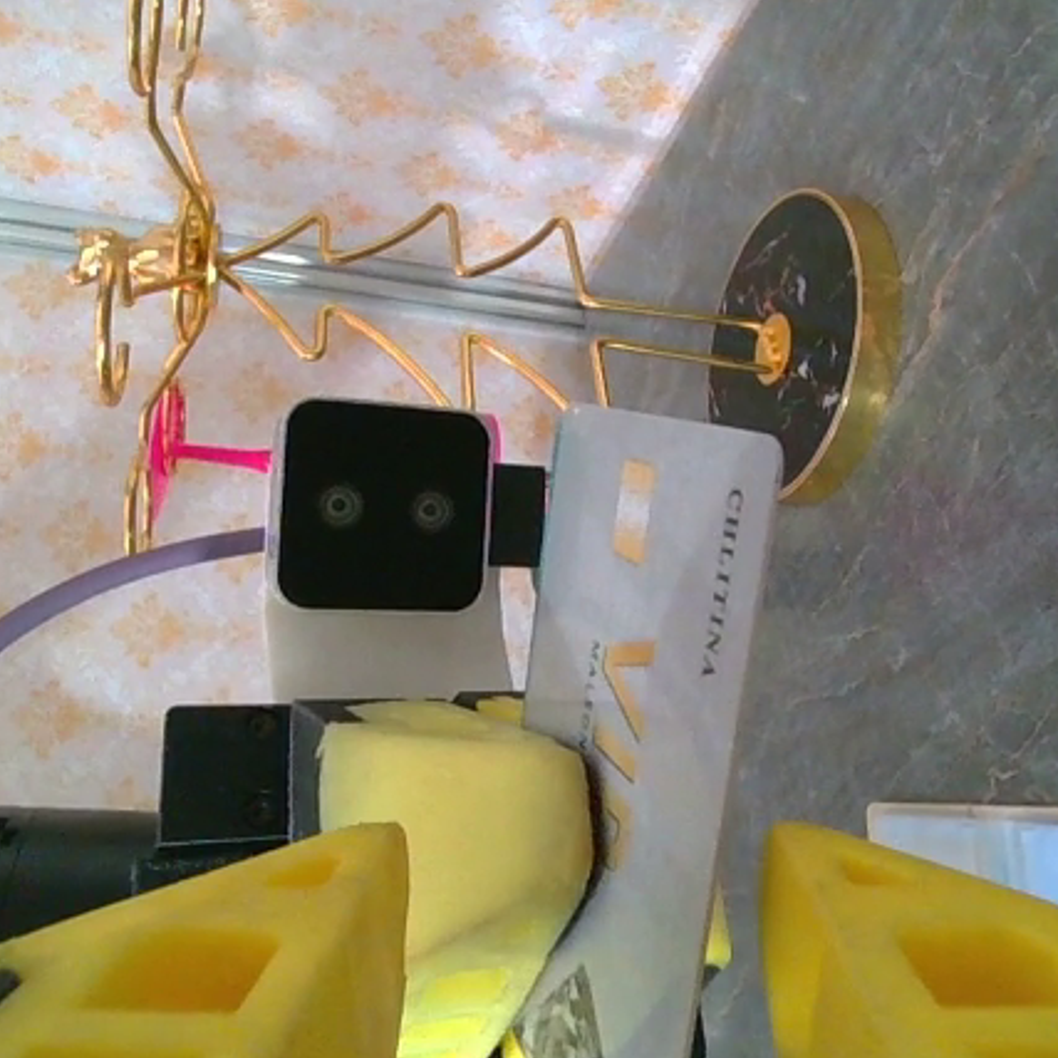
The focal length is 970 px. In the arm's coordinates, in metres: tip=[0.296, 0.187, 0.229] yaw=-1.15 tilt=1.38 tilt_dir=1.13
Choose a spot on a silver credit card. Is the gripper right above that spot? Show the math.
Silver credit card: at (650, 638)
Where the gripper would land: (673, 869)
Error right in the picture ≈ 0.000 m
Error up in the picture ≈ 0.023 m
Picture right, in the arm's axes = (cos(yaw), sin(yaw)) = (cos(-1.15), sin(-1.15)) = (0.408, -0.913)
Picture up, in the arm's axes = (-sin(yaw), cos(yaw)) = (0.913, 0.408)
Move = error right × picture right + error up × picture up = 0.000 × (0.408, -0.913) + 0.023 × (0.913, 0.408) = (0.021, 0.009) m
Goal = tip + move = (0.296, 0.187) + (0.021, 0.009) = (0.317, 0.196) m
Length of the move = √(0.021² + 0.009²) = 0.023 m
Lined up (within 0.02 m)? 0.023 ≥ 0.02, so no
